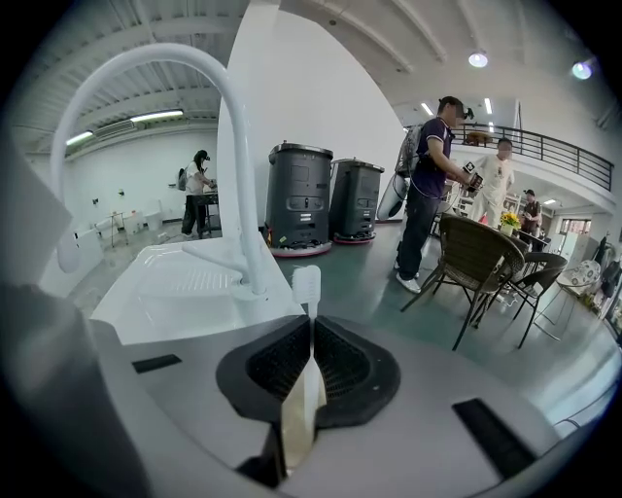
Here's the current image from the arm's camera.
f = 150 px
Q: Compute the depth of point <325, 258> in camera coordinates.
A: Approximately 58.8 in
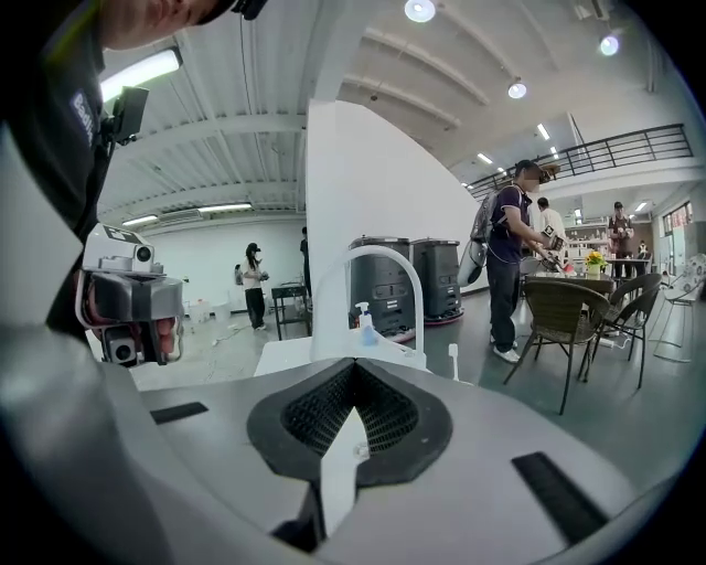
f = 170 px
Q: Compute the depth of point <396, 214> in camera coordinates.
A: Approximately 91.8 in
